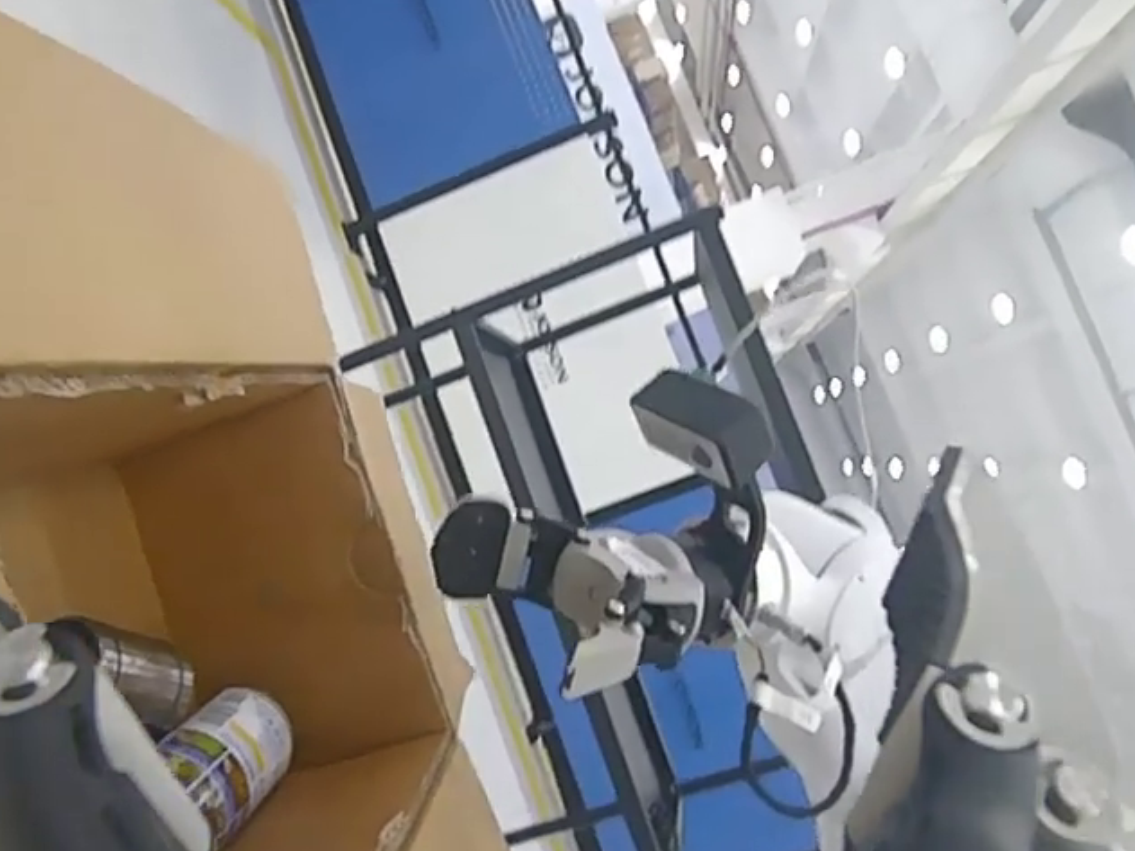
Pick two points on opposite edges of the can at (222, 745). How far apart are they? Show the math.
Physical size ~ 5.7 cm
Edges: (197, 713), (264, 798)
Size in pixels = sqrt((264 - 197)**2 + (798 - 713)**2) = 108 px
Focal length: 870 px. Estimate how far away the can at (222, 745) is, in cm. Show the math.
Distance from the camera = focal length * physical size / size in pixels = 870 * 5.7 / 108 = 45.9 cm
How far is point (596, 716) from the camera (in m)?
1.076
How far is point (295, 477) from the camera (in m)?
0.516
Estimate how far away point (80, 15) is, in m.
2.043
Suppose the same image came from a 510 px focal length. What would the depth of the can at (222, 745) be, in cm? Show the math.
Distance from the camera = focal length * physical size / size in pixels = 510 * 5.7 / 108 = 26.9 cm
